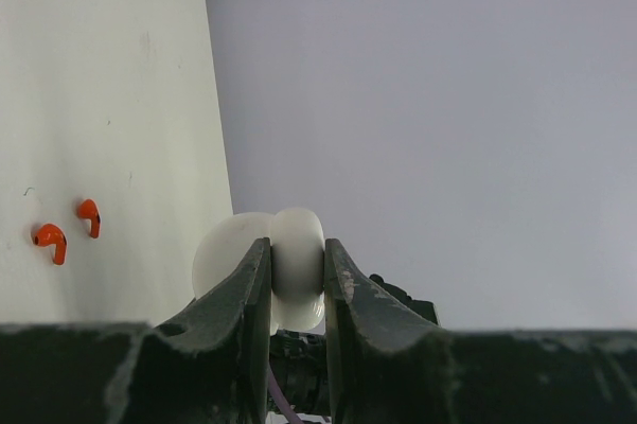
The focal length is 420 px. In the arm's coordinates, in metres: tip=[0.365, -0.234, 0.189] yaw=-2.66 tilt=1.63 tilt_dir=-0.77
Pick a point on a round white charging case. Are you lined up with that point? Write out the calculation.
Round white charging case: pixel (229, 250)
Spot straight below the gripper: (297, 245)
Error right in the image: about 0.006 m (as if seen from straight overhead; perspective puts the point's pixel left of the landing spot)
Error up in the image: about 0.009 m
Image right, in the arm's axes = (cos(yaw), sin(yaw)) = (cos(-2.66), sin(-2.66)) = (-0.886, -0.463)
Image up, in the arm's axes = (-sin(yaw), cos(yaw)) = (0.463, -0.886)
Move = error right * image right + error up * image up = 0.006 * (-0.886, -0.463) + 0.009 * (0.463, -0.886) = (-0.001, -0.011) m
New position = tip + move = (0.365, -0.234) + (-0.001, -0.011) = (0.364, -0.245) m
Length of the move = sqrt((-0.001)^2 + (-0.011)^2) = 0.011 m
Lined up (within 0.02 m)? 0.011 < 0.02, so yes
